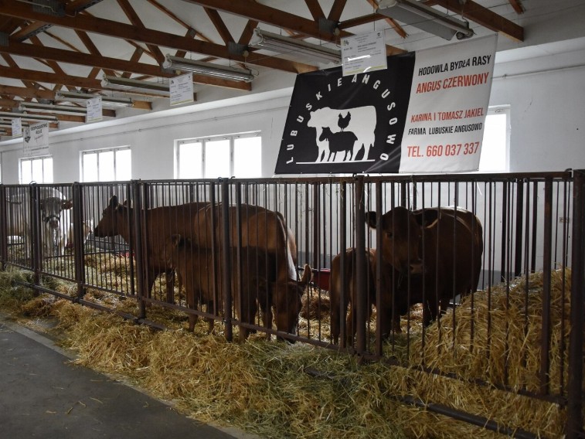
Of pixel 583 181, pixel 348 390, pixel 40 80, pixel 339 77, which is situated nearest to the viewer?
pixel 583 181

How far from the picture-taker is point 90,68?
1124 centimetres

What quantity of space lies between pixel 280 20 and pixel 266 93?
3.50m

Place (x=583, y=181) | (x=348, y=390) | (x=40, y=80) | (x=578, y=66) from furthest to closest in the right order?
1. (x=40, y=80)
2. (x=578, y=66)
3. (x=348, y=390)
4. (x=583, y=181)

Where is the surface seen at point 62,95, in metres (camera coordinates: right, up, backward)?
(-4.30, 2.31, -9.29)

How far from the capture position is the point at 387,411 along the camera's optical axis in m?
3.06

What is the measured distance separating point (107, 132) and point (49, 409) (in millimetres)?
12447

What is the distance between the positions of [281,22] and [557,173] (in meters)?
4.43

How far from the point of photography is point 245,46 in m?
7.50

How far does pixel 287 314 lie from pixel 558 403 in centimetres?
216

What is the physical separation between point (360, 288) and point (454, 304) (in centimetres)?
65

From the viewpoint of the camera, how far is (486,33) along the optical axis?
6.64 metres

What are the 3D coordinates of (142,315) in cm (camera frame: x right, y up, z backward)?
(-150, -96, -499)

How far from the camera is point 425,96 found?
682cm

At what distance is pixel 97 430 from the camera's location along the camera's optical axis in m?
3.18

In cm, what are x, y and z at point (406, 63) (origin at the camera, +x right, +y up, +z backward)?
(163, 222, -711)

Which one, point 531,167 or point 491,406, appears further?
point 531,167

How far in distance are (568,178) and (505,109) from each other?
5154 millimetres

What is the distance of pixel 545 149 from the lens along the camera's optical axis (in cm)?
675

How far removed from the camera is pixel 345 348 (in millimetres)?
3456

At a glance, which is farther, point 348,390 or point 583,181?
point 348,390

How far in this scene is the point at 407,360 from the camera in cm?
317

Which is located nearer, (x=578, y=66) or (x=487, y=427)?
(x=487, y=427)
